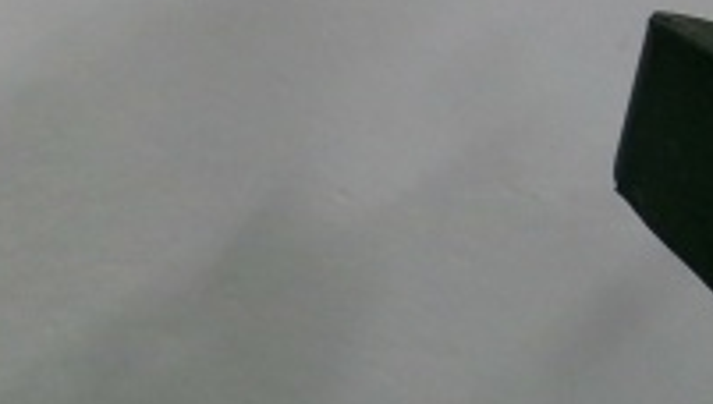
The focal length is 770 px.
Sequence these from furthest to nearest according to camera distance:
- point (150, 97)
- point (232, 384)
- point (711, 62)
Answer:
point (150, 97) → point (232, 384) → point (711, 62)

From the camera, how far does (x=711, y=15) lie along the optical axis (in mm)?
167

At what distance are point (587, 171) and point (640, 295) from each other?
0.024 m

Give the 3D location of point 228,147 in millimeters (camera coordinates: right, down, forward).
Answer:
(-25, -11, 148)

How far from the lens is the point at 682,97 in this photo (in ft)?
0.295

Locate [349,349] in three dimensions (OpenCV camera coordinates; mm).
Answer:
(-2, 24, 134)

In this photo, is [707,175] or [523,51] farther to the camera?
[523,51]

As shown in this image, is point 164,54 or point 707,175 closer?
point 707,175

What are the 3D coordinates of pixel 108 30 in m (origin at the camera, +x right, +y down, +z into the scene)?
(-0.054, -0.037, 0.158)

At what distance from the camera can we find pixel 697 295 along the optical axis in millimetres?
141

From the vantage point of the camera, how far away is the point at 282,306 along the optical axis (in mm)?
136

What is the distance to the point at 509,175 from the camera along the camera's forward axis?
0.149m

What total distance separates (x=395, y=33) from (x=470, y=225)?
0.044 meters

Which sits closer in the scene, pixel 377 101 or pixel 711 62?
pixel 711 62

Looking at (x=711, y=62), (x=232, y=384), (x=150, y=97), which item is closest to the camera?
(x=711, y=62)

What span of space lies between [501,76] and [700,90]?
0.073 metres

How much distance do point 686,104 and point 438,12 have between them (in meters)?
0.082

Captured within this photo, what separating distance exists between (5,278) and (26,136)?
0.097 feet

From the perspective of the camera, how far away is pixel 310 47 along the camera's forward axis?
0.159 metres

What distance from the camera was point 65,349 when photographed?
0.429 feet

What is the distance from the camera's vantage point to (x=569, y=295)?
140 mm

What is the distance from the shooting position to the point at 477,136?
152 mm
